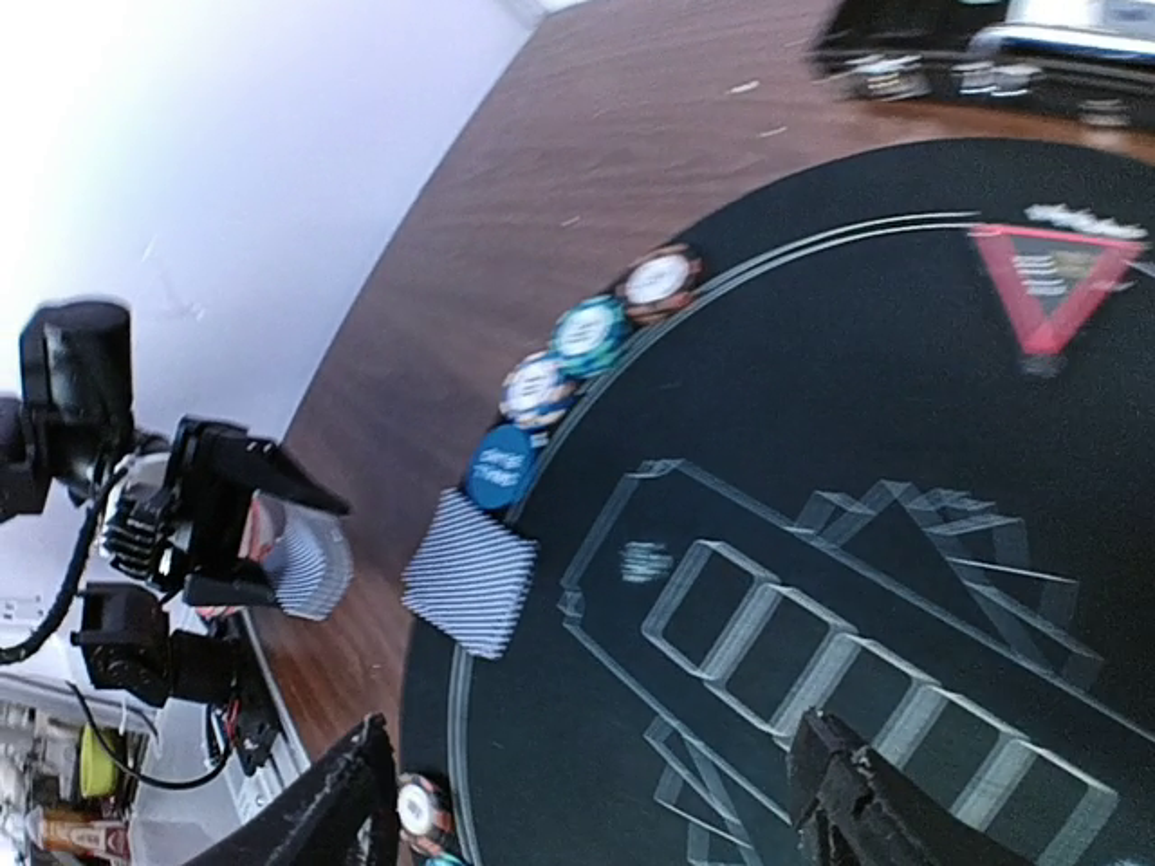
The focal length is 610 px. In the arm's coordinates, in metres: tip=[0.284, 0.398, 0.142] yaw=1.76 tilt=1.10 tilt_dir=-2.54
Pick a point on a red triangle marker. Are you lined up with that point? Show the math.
Red triangle marker: at (1053, 278)
Going straight down, the gripper lands at: (830, 740)
Error right in the picture ≈ 0.119 m
Error up in the picture ≈ 0.129 m
Picture right, in the arm's axes = (cos(yaw), sin(yaw)) = (cos(1.76), sin(1.76)) = (-0.188, 0.982)
Picture up, in the arm's axes = (-sin(yaw), cos(yaw)) = (-0.982, -0.188)
Move = error right · picture right + error up · picture up = 0.119 · (-0.188, 0.982) + 0.129 · (-0.982, -0.188) = (-0.149, 0.093) m
Target = tip + move = (0.284, 0.398) + (-0.149, 0.093) = (0.135, 0.491) m
Distance to move = √((-0.149)² + 0.093²) = 0.176 m
Lined up (within 0.02 m)? 0.176 ≥ 0.02, so no
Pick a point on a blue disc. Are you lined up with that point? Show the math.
Blue disc: at (502, 460)
Going straight down, the gripper lands at: (830, 740)
Error right in the picture ≈ -0.150 m
Error up in the picture ≈ 0.153 m
Picture right, in the arm's axes = (cos(yaw), sin(yaw)) = (cos(1.76), sin(1.76)) = (-0.188, 0.982)
Picture up, in the arm's axes = (-sin(yaw), cos(yaw)) = (-0.982, -0.188)
Move = error right · picture right + error up · picture up = -0.150 · (-0.188, 0.982) + 0.153 · (-0.982, -0.188) = (-0.122, -0.176) m
Target = tip + move = (0.284, 0.398) + (-0.122, -0.176) = (0.162, 0.222) m
Distance to move = √((-0.122)² + (-0.176)²) = 0.214 m
Lined up (within 0.02 m)? 0.214 ≥ 0.02, so no
